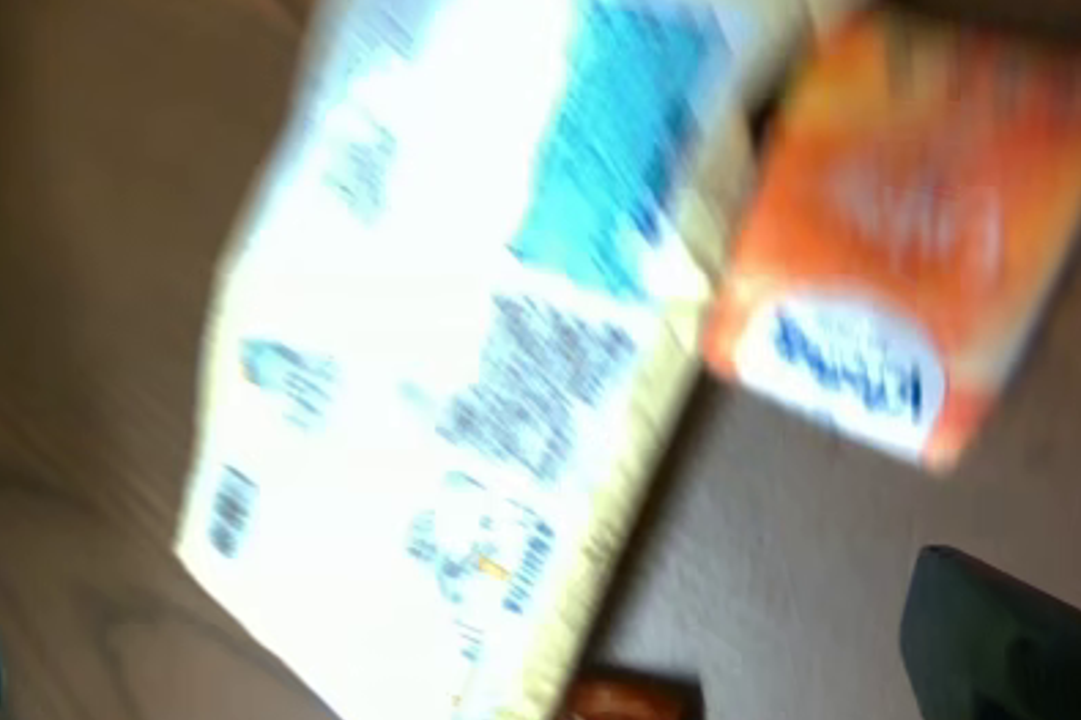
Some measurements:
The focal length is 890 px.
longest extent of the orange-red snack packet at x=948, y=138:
7.7 centimeters
